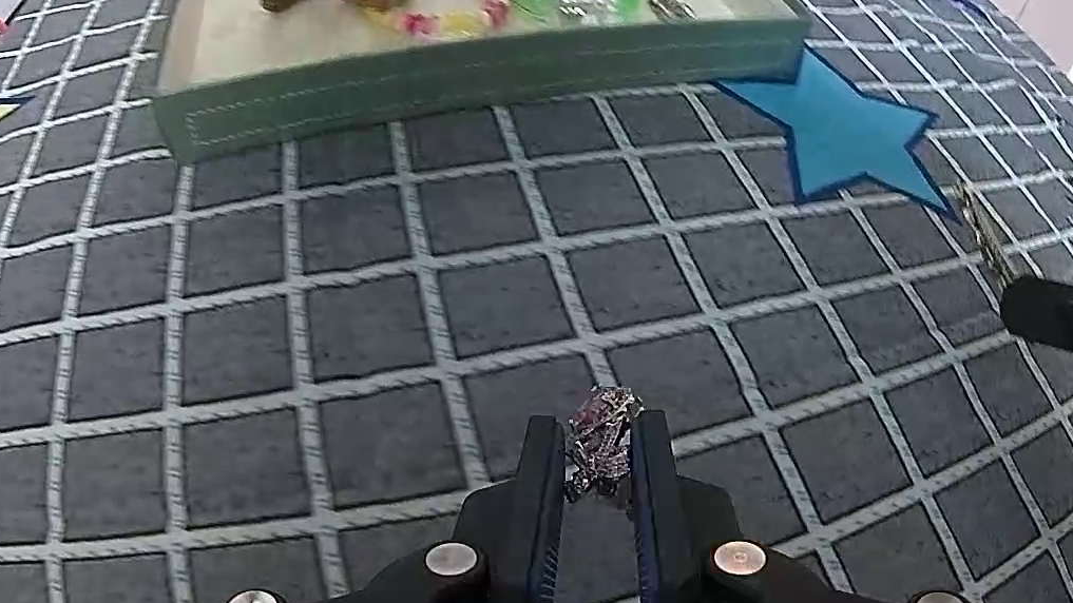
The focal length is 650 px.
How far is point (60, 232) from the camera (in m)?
0.183
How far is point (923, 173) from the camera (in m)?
0.282
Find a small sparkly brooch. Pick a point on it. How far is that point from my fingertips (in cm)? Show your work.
Where the fingertips would meet: pixel (597, 435), depth ≈ 13.1 cm
Small sparkly brooch: pixel (598, 454), depth ≈ 12.4 cm
Forward = object depth − fingertip depth = 12.4 − 13.1 = -0.7 cm
Right of the fingertips ≈ 0.0 cm
Down from the fingertips ≈ 0.2 cm
Straight-line distance = √(forward² + right² + down²) = √((-0.7)² + 0.0² + 0.2²) = 0.7 cm
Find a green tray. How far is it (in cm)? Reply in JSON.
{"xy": [487, 78], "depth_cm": 24.3}
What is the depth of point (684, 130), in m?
0.266
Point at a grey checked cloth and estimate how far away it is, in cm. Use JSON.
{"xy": [276, 347], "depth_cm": 17.6}
